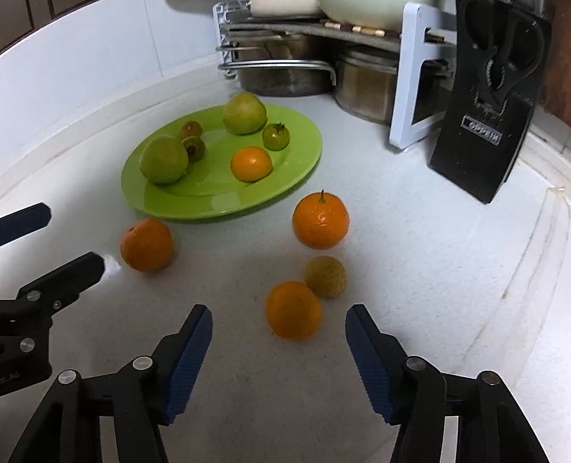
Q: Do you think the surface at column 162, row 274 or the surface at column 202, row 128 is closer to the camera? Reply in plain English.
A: The surface at column 162, row 274, it seems.
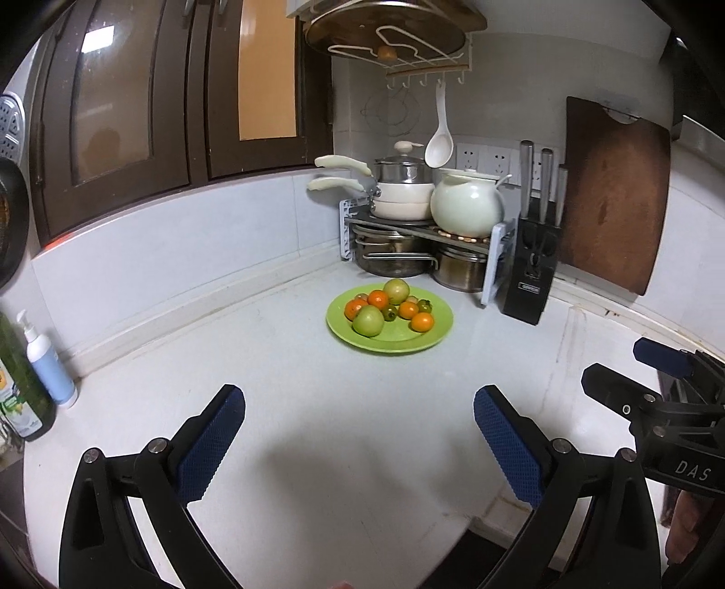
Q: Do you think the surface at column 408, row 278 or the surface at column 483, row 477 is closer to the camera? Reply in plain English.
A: The surface at column 483, row 477, it seems.
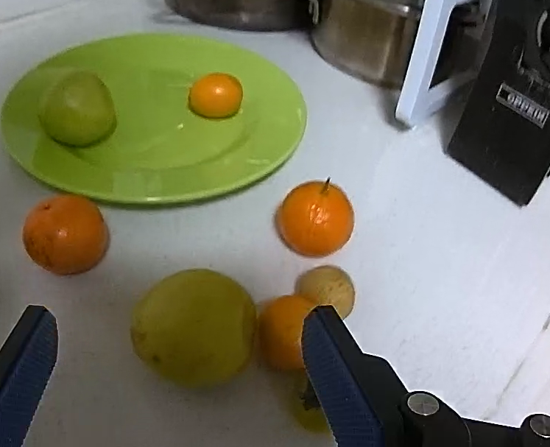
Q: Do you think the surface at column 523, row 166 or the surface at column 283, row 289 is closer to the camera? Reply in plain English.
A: The surface at column 283, row 289, it seems.
